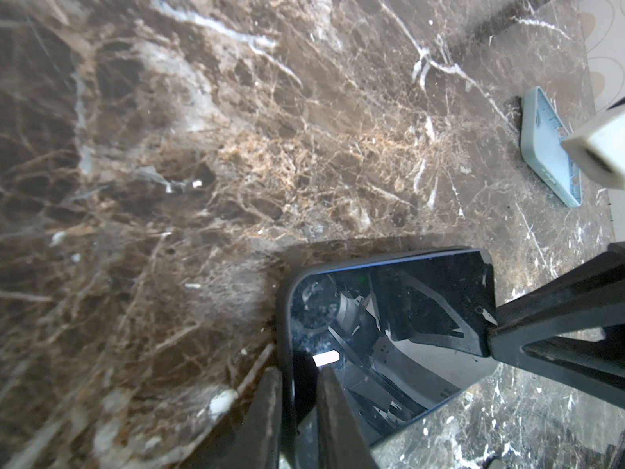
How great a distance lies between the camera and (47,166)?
67mm

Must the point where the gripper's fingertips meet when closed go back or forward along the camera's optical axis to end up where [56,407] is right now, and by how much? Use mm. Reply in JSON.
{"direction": "back", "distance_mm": 30}

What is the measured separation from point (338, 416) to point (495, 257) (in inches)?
7.79

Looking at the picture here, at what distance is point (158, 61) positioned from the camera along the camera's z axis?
0.085 m

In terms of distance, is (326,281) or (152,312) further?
(326,281)

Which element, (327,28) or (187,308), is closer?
(187,308)

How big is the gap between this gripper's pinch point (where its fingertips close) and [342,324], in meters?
0.028

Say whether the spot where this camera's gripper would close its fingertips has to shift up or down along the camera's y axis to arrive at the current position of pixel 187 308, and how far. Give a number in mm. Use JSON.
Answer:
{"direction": "up", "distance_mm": 28}

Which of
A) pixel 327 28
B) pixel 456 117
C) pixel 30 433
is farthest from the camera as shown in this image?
pixel 456 117

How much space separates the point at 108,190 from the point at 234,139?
45 mm

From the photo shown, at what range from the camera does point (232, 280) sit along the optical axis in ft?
0.305

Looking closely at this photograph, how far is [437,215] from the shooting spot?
6.79 inches

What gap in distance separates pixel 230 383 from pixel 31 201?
7.6 cm

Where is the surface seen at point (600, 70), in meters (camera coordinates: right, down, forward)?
(0.542, -0.290, 0.530)

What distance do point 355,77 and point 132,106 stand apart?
0.352 feet

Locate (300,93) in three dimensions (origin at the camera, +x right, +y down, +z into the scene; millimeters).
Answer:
(-6, -60, 118)

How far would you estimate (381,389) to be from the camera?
0.382ft

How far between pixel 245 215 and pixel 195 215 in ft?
0.059

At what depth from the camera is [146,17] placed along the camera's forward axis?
8.4cm

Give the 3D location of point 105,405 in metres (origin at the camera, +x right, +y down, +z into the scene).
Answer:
(-0.058, 0.044, 0.070)

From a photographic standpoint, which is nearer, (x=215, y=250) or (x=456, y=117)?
(x=215, y=250)

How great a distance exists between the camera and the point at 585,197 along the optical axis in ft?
1.272

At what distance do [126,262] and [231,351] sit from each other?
0.143 feet

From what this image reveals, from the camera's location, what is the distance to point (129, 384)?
0.073 m

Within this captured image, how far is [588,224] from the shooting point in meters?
0.384

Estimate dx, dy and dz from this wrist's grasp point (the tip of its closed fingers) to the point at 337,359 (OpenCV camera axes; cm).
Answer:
(1.6, -0.4, 1.1)

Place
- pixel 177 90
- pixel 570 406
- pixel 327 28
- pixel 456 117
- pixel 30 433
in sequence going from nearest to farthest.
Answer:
pixel 30 433
pixel 177 90
pixel 327 28
pixel 456 117
pixel 570 406
